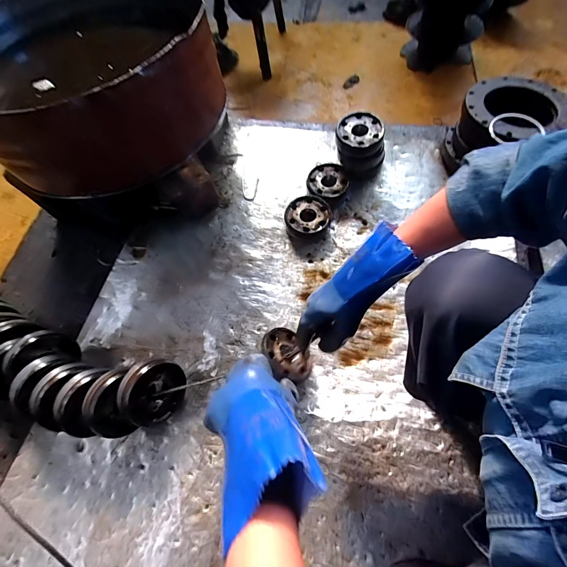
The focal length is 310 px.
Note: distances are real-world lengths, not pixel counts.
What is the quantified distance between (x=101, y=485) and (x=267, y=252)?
0.58 metres

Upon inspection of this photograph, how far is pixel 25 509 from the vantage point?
0.61 meters

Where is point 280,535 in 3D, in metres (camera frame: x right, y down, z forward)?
(-0.002, 0.188, 0.239)

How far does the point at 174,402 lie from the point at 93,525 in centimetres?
24.1

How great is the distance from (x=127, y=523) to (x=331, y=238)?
713mm

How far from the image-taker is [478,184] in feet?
1.10

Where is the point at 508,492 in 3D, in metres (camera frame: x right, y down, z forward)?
(0.158, 0.145, 0.215)

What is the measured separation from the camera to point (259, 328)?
717 millimetres

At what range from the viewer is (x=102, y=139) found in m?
0.55

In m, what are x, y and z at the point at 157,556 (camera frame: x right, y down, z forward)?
(-0.216, 0.473, 0.565)

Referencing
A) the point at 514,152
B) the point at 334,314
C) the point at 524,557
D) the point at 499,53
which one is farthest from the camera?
the point at 499,53

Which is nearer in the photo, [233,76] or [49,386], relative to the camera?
[49,386]

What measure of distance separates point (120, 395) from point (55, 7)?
33.77 inches

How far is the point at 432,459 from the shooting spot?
577mm

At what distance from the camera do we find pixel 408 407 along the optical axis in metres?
0.62

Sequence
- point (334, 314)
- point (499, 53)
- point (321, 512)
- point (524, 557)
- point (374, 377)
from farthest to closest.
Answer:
1. point (499, 53)
2. point (374, 377)
3. point (321, 512)
4. point (334, 314)
5. point (524, 557)

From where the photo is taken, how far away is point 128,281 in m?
0.78

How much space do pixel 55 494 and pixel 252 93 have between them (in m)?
1.15

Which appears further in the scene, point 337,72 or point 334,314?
point 337,72

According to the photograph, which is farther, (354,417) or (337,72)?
(337,72)

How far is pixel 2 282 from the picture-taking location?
0.82 meters

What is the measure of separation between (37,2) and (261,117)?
555 mm

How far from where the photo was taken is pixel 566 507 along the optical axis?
153 millimetres
